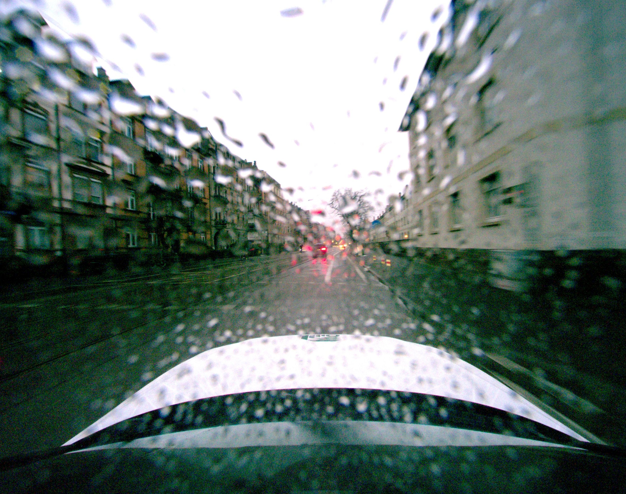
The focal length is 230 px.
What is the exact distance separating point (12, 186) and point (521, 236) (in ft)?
88.2

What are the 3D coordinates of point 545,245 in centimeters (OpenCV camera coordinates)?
(558, 0, 572)

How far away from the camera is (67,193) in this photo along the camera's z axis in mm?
17905

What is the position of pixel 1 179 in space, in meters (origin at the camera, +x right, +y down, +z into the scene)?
(-20.05, -4.13, 14.85)

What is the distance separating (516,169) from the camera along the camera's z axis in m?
6.48

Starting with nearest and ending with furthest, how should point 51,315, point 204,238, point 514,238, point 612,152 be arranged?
1. point 612,152
2. point 514,238
3. point 51,315
4. point 204,238

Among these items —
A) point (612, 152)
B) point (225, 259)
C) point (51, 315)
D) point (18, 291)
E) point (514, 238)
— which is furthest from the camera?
point (225, 259)

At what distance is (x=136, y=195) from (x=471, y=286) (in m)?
29.2

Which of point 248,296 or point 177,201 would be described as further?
point 177,201

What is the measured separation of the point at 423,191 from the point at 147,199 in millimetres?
22955

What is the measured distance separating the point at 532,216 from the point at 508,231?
1047 millimetres

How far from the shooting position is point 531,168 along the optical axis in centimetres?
589

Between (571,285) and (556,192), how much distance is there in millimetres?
2189

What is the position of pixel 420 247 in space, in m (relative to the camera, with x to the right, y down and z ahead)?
(6.95, 0.09, 15.74)

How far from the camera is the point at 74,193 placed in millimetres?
18295

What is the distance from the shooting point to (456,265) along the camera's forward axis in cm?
1039

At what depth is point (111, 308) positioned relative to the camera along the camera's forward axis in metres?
6.45

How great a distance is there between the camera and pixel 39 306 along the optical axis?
7093 millimetres

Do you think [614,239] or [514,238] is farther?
[514,238]

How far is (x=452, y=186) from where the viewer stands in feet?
34.7

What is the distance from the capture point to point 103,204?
2046 centimetres

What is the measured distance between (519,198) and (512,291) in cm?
240

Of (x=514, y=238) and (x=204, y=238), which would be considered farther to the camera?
(x=204, y=238)
